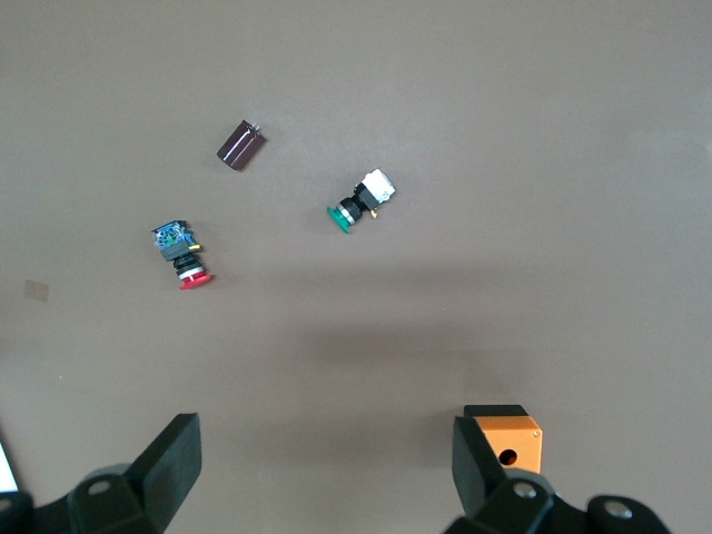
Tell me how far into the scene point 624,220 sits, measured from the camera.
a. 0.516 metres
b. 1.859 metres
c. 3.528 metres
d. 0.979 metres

a. 0.516 metres

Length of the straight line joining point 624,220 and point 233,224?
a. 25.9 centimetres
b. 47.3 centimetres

b. 47.3 centimetres

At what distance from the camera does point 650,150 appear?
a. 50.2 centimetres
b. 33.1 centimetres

a. 50.2 centimetres

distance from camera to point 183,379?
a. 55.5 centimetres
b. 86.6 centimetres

a. 55.5 centimetres

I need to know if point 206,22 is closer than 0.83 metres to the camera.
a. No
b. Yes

b. Yes

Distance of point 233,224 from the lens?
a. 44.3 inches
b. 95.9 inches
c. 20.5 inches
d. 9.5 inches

c. 20.5 inches

